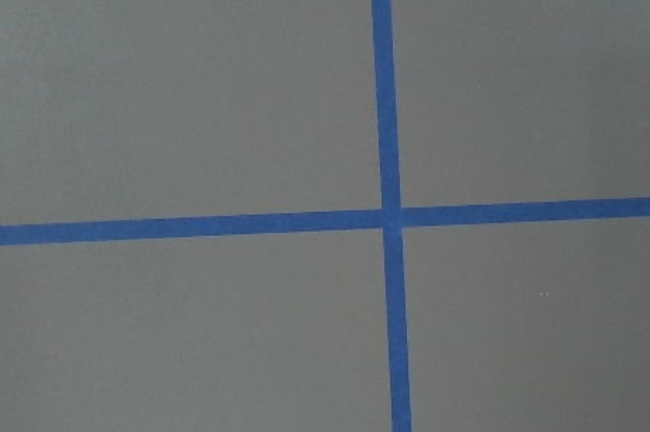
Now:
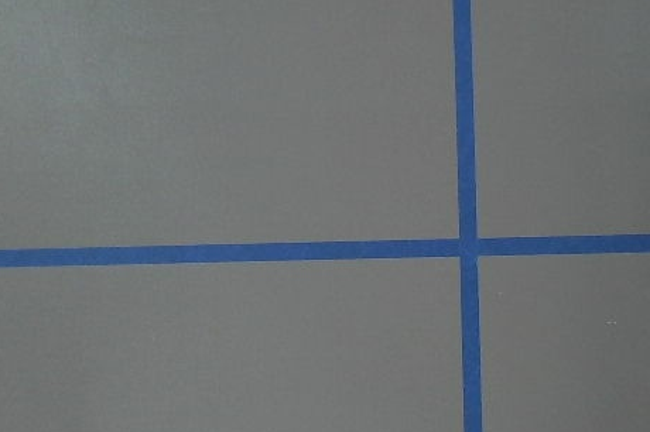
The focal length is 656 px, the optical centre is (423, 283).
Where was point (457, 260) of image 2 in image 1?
[379, 232]
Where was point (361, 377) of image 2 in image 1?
[279, 360]
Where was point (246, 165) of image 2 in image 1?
[146, 133]
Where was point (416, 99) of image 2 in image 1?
[331, 58]
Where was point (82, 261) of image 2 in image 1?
out of view
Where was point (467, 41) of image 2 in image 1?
out of view
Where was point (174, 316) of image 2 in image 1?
[72, 300]
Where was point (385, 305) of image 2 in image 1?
[303, 282]
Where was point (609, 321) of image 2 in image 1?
[541, 292]
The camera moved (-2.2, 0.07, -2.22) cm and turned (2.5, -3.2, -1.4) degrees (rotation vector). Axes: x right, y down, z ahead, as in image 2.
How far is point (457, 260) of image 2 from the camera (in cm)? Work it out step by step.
Same point in image 1: (379, 232)
Lens distortion: small
With the camera's turn undone = (379, 232) rotated by (-2.5, 3.2, 1.4) degrees = (417, 260)
Disparity in x = 417 − 457 = -40 px
Pixels from centre = 417 − 423 = -6 px
Depth = (focal length × move right − pixels from centre × move ahead) / disparity = (656 × (-2.2) − (-6) × (-2.22)) / (-40) = (-1443.2 − 13.32) / (-40) = -1456.52 / (-40) = 36.4 cm
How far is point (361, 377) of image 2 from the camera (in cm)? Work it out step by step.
Same point in image 1: (279, 360)
Lens distortion: small
With the camera's turn undone = (279, 360) rotated by (-2.5, 3.2, 1.4) degrees = (314, 385)
Disparity in x = 314 − 361 = -47 px
Pixels from centre = 314 − 423 = -109 px
Depth = (focal length × move right − pixels from centre × move ahead) / disparity = (656 × (-2.2) − (-109) × (-2.22)) / (-47) = (-1443.2 − 241.98) / (-47) = -1685.18 / (-47) = 35.9 cm
